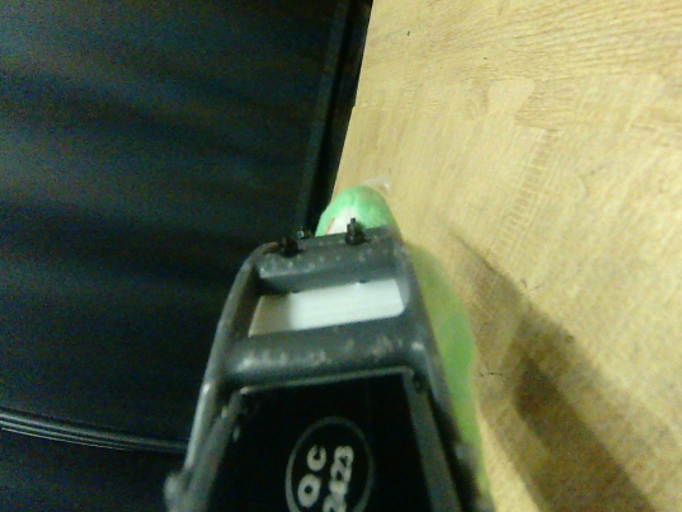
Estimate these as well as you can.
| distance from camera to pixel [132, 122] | 18.4 inches. |
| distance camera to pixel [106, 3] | 17.0 inches. |
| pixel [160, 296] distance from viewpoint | 20.4 inches. |
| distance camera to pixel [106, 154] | 18.4 inches. |
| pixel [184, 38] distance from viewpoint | 18.2 inches. |
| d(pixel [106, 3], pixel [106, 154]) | 6.8 inches. |
